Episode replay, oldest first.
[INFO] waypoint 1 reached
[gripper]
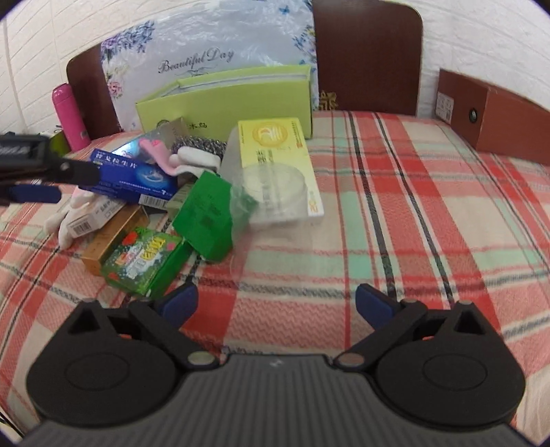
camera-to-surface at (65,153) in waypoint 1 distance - 20.2 inches
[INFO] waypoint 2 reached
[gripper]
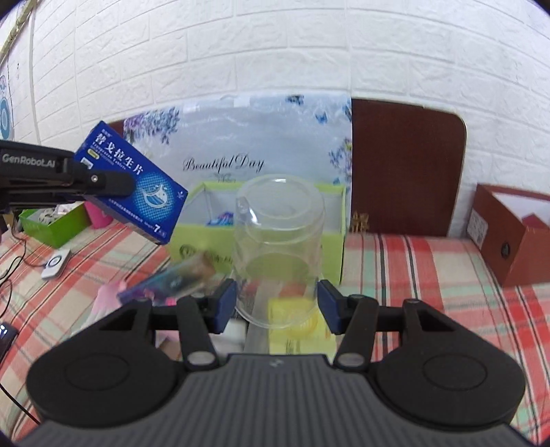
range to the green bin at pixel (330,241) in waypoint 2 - 12.2 inches
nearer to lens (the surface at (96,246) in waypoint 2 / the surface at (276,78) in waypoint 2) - the surface at (276,78) in waypoint 2
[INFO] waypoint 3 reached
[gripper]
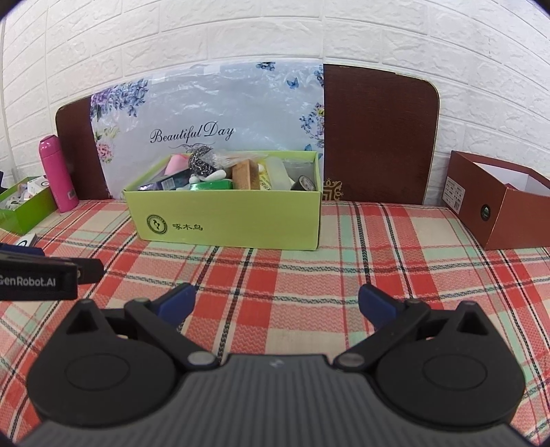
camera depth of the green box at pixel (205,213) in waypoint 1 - 8.1 inches
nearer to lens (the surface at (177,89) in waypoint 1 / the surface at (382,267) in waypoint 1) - the surface at (382,267) in waypoint 1
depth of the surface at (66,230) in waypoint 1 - 9.0 inches
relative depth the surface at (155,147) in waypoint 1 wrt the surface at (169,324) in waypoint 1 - 7.0 inches
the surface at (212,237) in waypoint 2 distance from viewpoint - 13.9 inches
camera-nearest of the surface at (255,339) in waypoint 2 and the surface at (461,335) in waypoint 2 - the surface at (461,335) in waypoint 2
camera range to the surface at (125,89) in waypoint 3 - 15.4 inches
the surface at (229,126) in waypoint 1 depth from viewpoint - 14.1 inches
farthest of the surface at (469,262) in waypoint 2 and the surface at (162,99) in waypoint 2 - the surface at (162,99) in waypoint 2
